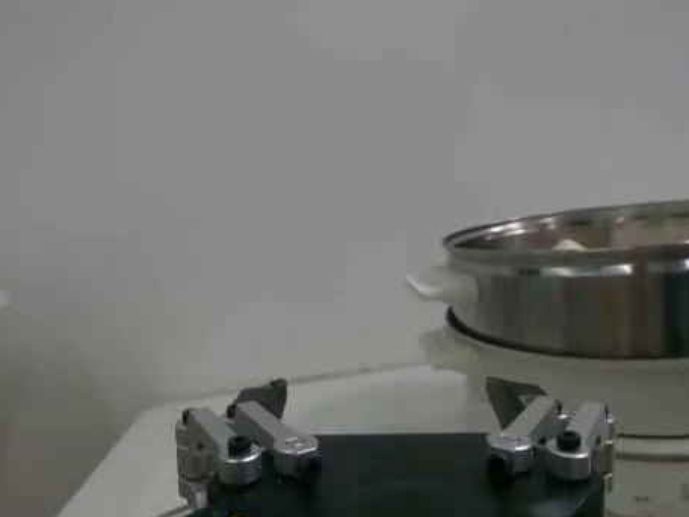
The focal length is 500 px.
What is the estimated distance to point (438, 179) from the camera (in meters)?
0.731

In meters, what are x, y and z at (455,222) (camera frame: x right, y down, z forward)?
(0.167, -0.053, 0.742)

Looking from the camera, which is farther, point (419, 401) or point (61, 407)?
point (61, 407)

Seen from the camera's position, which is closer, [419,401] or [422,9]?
[419,401]

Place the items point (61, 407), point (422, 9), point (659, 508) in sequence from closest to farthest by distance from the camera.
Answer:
point (659, 508), point (422, 9), point (61, 407)

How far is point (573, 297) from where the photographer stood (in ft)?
1.036

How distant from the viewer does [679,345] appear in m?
0.295

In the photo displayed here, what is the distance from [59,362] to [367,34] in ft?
2.133

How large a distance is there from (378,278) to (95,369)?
44.3 centimetres

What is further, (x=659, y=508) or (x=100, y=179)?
(x=100, y=179)

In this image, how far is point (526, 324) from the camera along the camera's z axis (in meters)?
0.344

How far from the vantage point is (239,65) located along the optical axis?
69.0 centimetres

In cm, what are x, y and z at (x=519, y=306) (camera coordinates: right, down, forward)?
(12.4, 3.4, 34.7)

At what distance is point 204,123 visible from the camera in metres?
0.699

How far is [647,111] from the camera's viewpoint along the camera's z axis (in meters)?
0.727

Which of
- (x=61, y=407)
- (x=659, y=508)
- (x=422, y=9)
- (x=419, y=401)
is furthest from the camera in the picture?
(x=61, y=407)

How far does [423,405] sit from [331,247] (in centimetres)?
26.2

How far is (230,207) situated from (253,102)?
15.0 cm

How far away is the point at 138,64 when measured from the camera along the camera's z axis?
2.238 feet

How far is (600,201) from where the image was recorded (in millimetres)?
748

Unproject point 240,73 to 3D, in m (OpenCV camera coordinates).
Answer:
(-0.142, -0.253, 0.691)

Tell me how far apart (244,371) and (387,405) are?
243 mm

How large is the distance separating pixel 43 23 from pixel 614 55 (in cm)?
79.1
